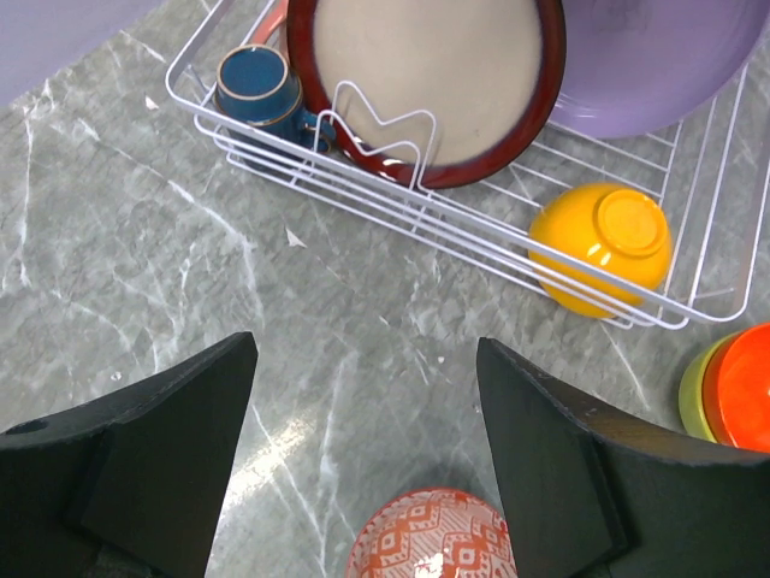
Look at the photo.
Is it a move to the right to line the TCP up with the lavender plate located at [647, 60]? Yes
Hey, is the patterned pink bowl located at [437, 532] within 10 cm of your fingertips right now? No
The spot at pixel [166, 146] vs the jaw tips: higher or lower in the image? Higher
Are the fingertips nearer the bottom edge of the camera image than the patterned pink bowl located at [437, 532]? No
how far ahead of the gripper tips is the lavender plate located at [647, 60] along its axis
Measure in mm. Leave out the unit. 307
